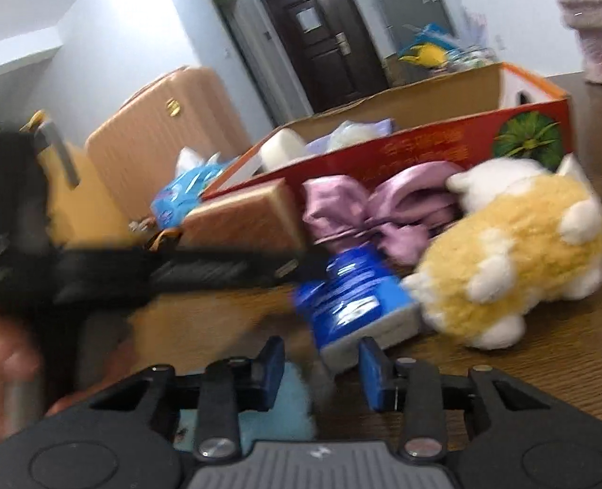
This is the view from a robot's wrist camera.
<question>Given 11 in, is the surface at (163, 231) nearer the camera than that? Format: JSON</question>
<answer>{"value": false}</answer>
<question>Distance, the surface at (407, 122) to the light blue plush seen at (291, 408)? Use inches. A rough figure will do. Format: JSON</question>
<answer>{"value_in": 16}</answer>
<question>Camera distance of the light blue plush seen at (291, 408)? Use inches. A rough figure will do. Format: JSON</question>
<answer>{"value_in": 5}</answer>
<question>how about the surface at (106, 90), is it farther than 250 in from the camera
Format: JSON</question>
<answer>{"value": false}</answer>
